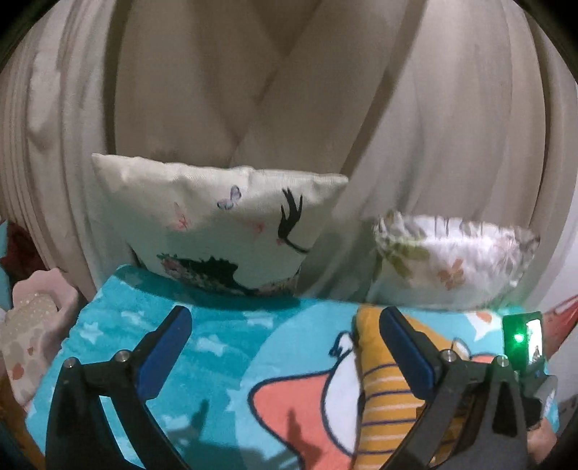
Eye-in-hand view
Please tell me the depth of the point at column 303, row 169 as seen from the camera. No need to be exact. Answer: The depth is 31 centimetres.
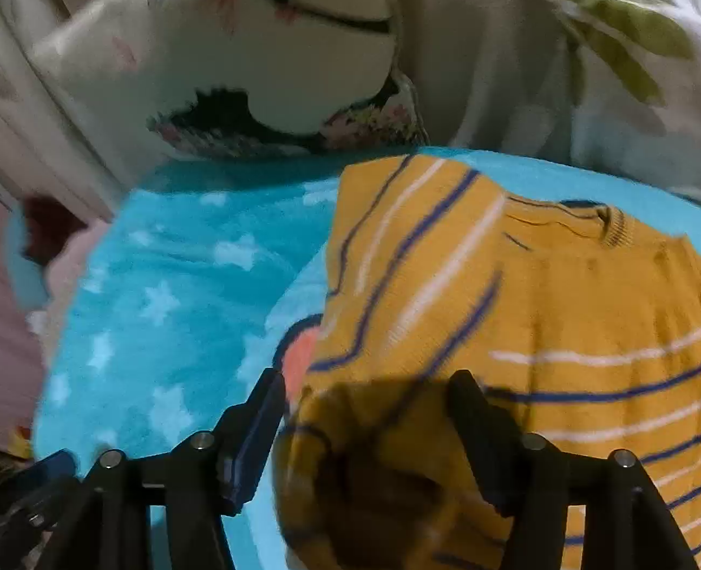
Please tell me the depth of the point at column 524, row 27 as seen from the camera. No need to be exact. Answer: The depth is 17 centimetres.
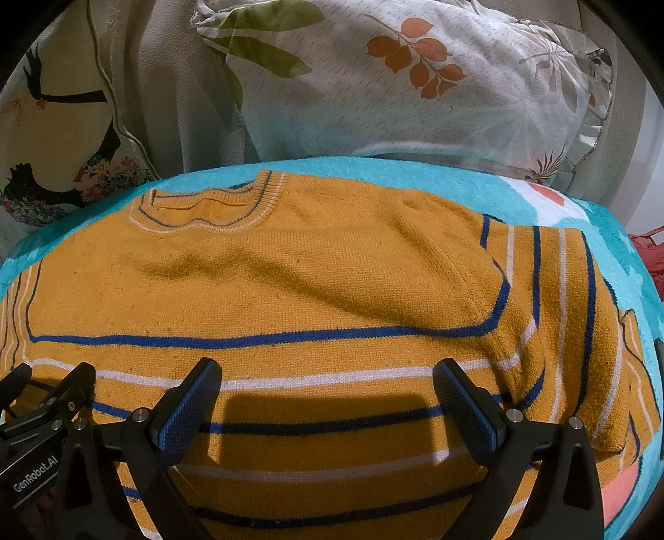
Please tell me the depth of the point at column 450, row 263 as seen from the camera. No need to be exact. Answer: The depth is 12 centimetres.
